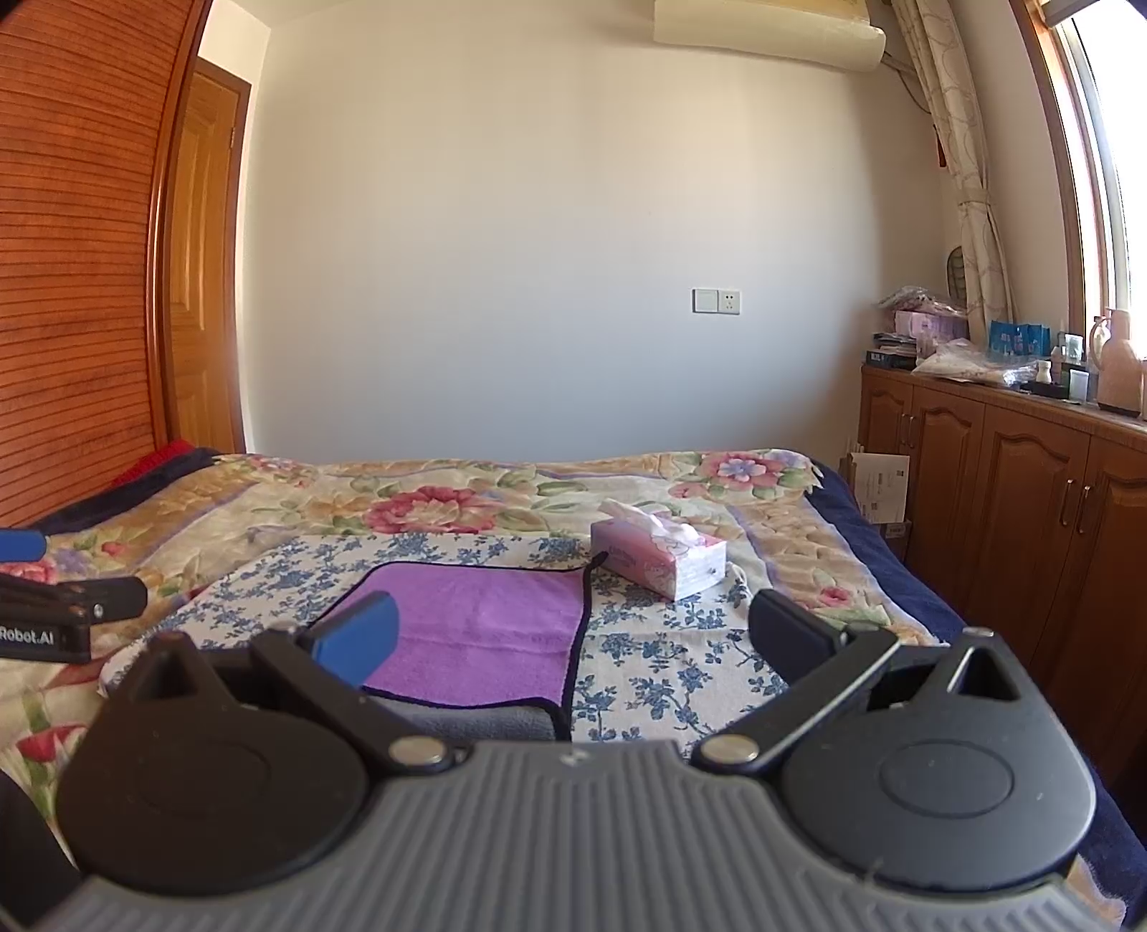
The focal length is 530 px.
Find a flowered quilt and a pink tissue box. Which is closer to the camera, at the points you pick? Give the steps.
Flowered quilt: at (654, 662), depth ≈ 47.9 cm
Pink tissue box: at (679, 571), depth ≈ 58.9 cm
Depths: 47.9 < 58.9
Closer: flowered quilt
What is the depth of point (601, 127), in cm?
168.4
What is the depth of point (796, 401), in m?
1.897
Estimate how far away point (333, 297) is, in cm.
190.7
